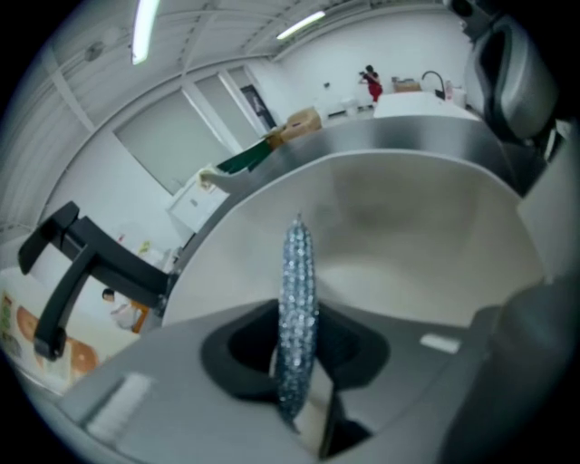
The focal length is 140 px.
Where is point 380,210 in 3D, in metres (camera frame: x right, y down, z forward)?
(0.080, -0.020, 0.110)

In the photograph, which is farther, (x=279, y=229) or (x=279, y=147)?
(x=279, y=147)

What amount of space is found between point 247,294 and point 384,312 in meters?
0.143

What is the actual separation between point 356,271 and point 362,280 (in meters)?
0.012

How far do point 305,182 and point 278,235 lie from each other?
6.3 cm

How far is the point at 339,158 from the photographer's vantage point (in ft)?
0.353

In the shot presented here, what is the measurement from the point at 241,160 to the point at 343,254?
266.6 centimetres

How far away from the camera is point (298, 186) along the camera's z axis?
0.130 metres

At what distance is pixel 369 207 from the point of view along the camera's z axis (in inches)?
4.57

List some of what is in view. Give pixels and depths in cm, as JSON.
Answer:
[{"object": "scrubber", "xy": [296, 317], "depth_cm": 7.5}, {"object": "pan", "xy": [409, 244], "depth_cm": 10.1}]

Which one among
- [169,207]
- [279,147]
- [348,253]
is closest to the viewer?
[348,253]

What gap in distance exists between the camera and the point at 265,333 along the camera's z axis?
0.237 ft

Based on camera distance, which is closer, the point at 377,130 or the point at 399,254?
the point at 399,254

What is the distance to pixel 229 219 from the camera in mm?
146

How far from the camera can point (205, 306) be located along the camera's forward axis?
122 mm

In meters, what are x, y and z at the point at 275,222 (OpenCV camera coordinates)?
(-0.017, -0.011, 0.146)

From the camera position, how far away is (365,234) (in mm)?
129

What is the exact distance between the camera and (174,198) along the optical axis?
168.1cm
